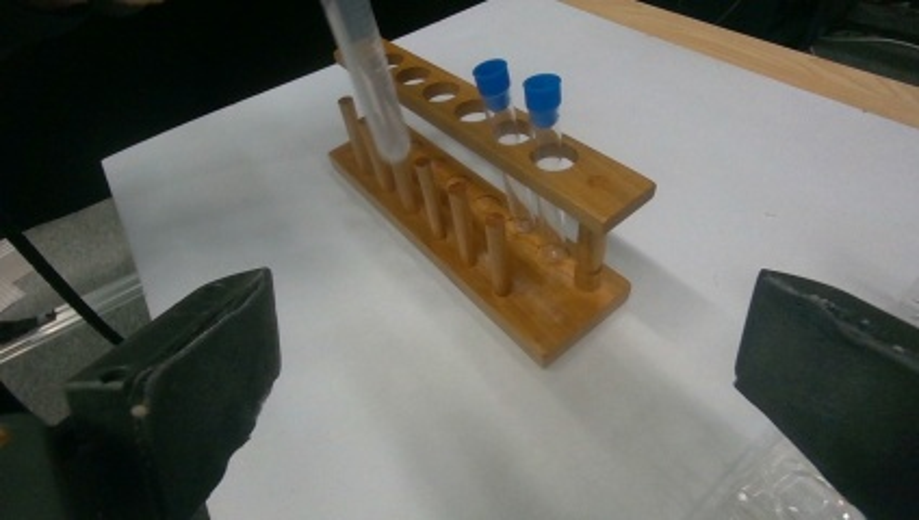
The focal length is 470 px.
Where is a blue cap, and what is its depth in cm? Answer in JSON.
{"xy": [545, 83], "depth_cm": 20.2}
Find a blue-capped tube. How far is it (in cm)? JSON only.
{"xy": [488, 72], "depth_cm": 21.6}
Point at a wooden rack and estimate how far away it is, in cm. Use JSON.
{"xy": [545, 297], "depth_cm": 25.8}
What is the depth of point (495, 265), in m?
0.24
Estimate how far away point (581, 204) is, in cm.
20.3
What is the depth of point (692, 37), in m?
0.50
